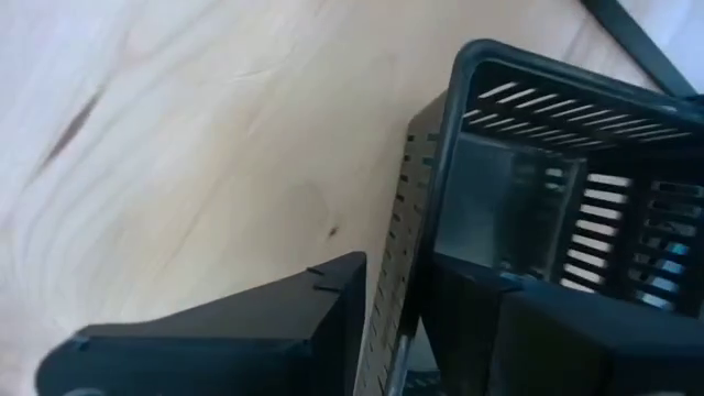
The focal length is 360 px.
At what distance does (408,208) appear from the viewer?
4.32 inches

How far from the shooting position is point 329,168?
14.3cm

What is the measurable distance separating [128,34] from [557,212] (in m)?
0.190

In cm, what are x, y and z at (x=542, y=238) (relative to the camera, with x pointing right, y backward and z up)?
(9.1, -17.2, -1.9)

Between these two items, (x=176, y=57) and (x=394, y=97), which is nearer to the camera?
(x=176, y=57)

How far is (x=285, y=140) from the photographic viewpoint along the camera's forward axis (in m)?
0.135

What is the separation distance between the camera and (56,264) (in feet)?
0.388

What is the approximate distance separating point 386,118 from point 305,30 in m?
0.045

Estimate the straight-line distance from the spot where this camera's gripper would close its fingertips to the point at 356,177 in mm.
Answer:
48

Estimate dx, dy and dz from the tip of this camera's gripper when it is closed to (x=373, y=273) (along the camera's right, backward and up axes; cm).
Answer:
(-0.2, -5.0, -1.4)

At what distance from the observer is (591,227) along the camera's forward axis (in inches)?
6.43

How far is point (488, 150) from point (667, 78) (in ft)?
0.421

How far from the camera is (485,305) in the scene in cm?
6.2

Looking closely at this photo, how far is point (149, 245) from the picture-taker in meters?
0.127

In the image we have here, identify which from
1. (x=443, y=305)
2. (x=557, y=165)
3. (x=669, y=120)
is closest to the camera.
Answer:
(x=443, y=305)

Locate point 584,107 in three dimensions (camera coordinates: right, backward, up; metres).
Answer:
(0.068, -0.105, 0.027)

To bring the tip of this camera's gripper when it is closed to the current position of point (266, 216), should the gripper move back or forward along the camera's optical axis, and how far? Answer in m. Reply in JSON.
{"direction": "forward", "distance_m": 0.030}

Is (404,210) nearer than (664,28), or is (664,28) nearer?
(404,210)

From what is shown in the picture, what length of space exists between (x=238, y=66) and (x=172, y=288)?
0.085 m

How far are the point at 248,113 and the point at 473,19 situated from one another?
0.103 m

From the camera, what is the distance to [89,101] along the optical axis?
0.367 ft

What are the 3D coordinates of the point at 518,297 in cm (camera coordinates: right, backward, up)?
(2.6, -5.6, -1.5)

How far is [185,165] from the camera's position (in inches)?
4.94

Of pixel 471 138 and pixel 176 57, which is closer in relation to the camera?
pixel 176 57

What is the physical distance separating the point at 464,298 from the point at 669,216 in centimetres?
12.0

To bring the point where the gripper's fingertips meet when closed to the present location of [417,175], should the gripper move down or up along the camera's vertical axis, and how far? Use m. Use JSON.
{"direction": "up", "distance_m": 0.026}

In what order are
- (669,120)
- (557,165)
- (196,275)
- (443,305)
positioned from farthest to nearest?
(557,165)
(196,275)
(669,120)
(443,305)
